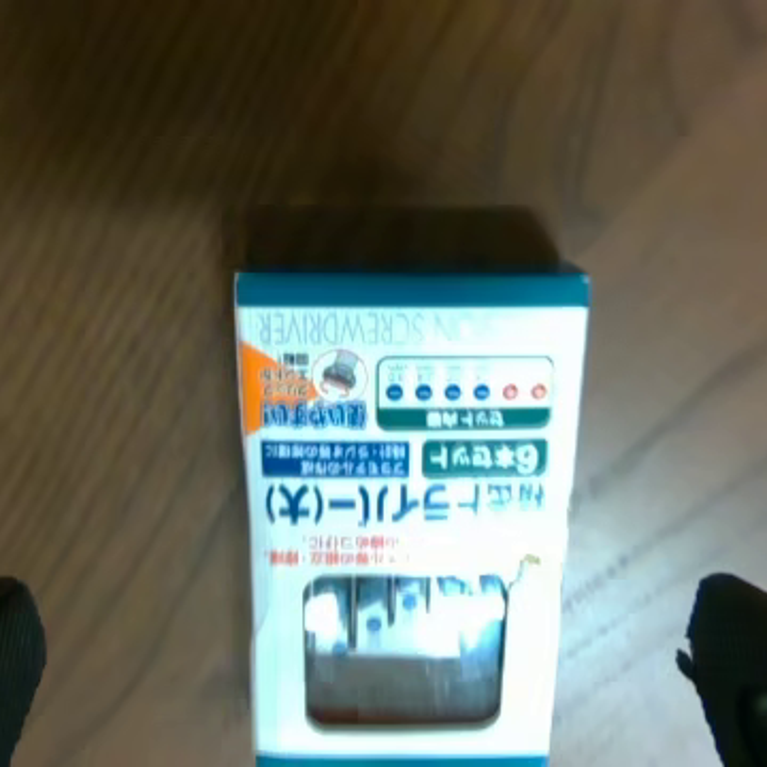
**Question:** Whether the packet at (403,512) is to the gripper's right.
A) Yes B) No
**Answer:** A

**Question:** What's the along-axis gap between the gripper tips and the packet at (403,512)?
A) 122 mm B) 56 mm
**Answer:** B

